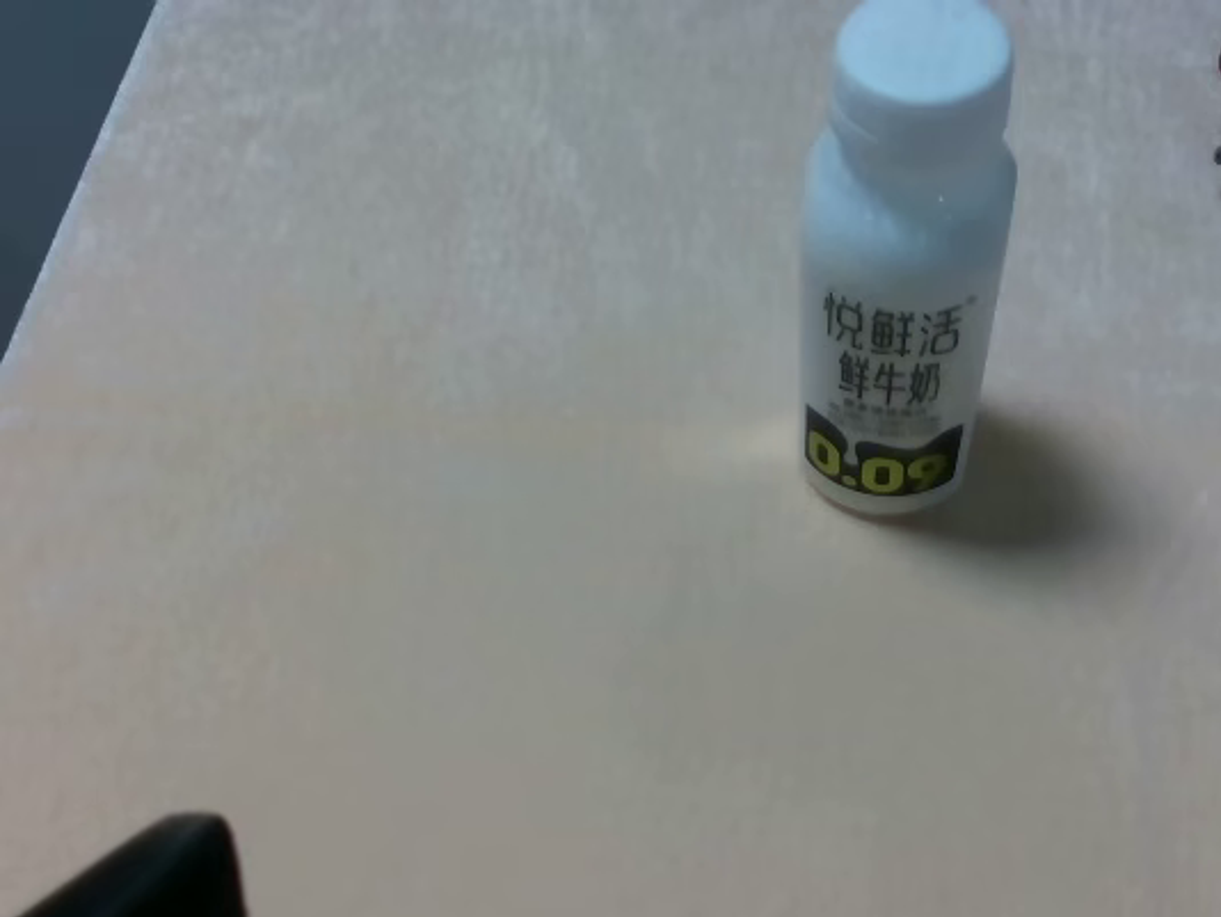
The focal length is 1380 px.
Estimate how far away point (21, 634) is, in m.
0.384
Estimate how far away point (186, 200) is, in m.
0.490
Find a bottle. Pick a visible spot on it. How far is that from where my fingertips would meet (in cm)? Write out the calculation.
Where the fingertips would meet: pixel (782, 895), depth ~ 12.4 cm
Bottle: pixel (908, 300), depth ~ 32.8 cm
Forward = object depth - fingertip depth = 32.8 - 12.4 = 20.4 cm
Right of the fingertips ~ 3.6 cm
Down from the fingertips ~ -9.1 cm
Total distance = sqrt(forward**2 + right**2 + down**2) = sqrt(20.4**2 + 3.6**2 + (-9.1)**2) = 22.6 cm
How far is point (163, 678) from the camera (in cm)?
37.5
